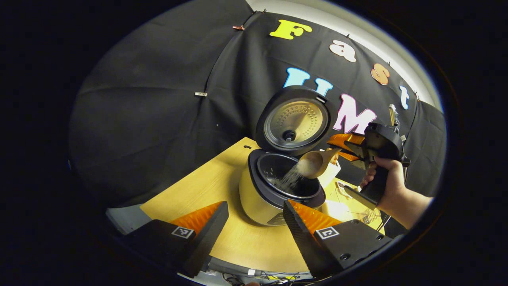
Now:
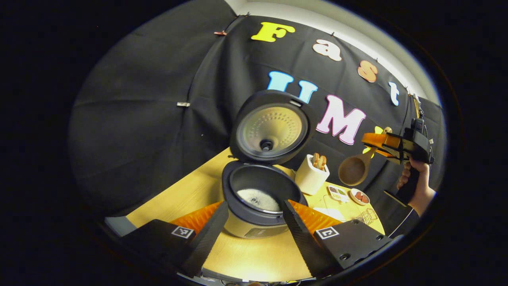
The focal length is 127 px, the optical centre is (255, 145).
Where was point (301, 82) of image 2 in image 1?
[317, 80]
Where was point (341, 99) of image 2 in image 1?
[354, 99]
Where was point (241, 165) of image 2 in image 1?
[265, 153]
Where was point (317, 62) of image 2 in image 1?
[333, 61]
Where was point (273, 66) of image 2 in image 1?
[290, 63]
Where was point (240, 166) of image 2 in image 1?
[264, 154]
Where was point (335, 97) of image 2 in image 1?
[349, 96]
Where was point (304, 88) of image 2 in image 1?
[320, 86]
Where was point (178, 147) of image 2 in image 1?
[193, 137]
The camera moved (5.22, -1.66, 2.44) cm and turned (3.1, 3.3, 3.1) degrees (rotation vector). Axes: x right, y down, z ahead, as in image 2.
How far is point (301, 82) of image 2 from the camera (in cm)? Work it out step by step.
Match in image 1: (317, 80)
Lens distortion: too large to triangulate
Depth ≈ 68.9 cm
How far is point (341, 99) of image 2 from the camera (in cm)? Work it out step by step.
Match in image 1: (354, 99)
Lens distortion: too large to triangulate
Depth ≈ 65.8 cm
